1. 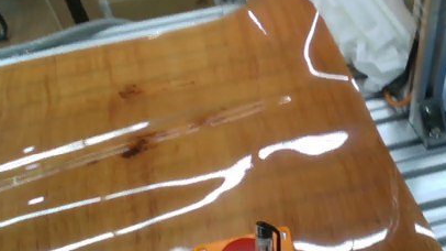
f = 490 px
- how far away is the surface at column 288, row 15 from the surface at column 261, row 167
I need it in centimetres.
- approximately 23.9 centimeters
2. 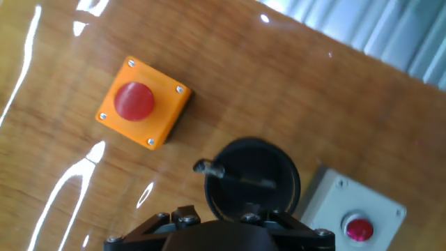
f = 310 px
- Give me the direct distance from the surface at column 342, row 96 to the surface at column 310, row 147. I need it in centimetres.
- approximately 7.2 centimeters
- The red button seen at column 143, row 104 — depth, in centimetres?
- approximately 30.8 centimeters
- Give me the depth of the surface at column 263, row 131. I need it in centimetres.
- approximately 38.9 centimeters
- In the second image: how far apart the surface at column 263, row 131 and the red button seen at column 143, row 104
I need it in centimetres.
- approximately 15.3 centimeters
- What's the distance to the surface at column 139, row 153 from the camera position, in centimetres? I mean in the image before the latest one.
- approximately 56.3 centimeters
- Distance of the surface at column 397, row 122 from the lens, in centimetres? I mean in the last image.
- approximately 37.9 centimeters
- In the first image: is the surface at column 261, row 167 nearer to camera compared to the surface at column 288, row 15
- yes
